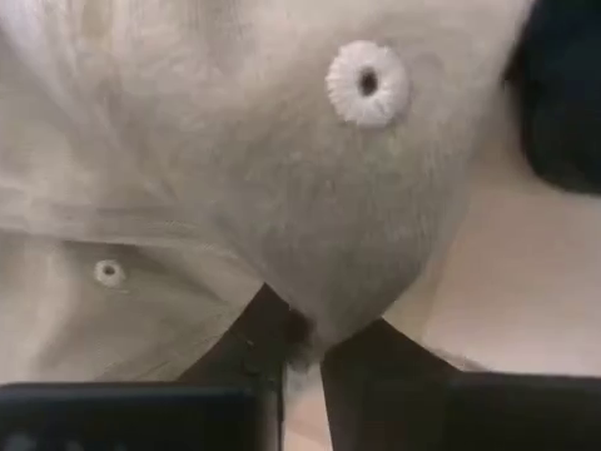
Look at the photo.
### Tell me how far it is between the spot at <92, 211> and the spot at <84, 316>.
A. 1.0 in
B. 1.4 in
B

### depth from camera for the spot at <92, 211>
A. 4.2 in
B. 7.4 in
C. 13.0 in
A

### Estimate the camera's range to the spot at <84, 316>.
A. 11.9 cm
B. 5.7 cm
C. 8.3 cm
A

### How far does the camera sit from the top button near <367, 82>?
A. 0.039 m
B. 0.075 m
B

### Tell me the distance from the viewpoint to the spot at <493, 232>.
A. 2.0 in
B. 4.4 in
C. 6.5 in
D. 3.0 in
B

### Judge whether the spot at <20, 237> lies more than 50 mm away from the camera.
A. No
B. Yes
B

